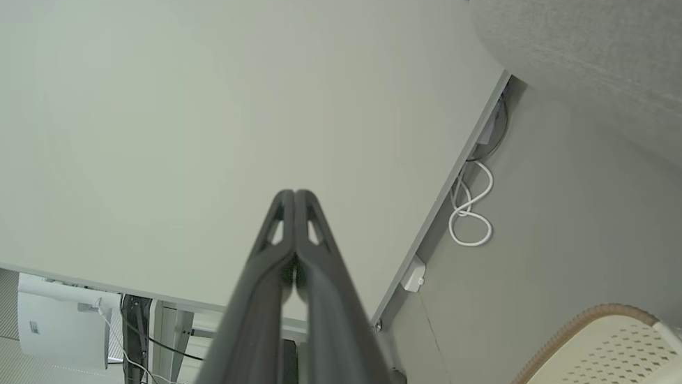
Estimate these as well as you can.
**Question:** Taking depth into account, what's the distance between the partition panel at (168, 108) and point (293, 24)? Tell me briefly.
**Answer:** approx 31.5 centimetres

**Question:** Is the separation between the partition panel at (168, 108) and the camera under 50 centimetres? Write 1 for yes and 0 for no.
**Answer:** 0

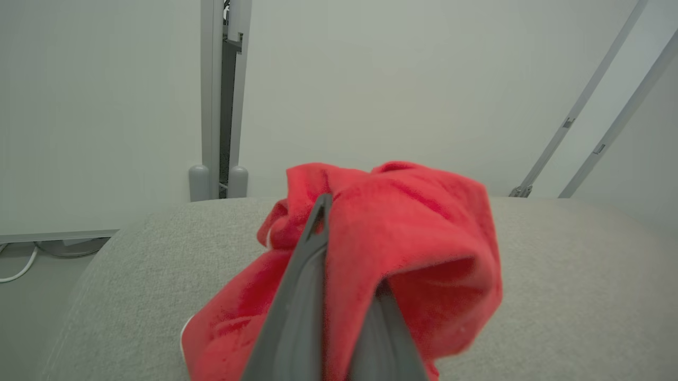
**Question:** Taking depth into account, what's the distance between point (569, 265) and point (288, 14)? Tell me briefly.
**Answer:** approx 56.0 centimetres

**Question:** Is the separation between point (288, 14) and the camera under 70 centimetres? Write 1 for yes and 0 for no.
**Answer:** 1

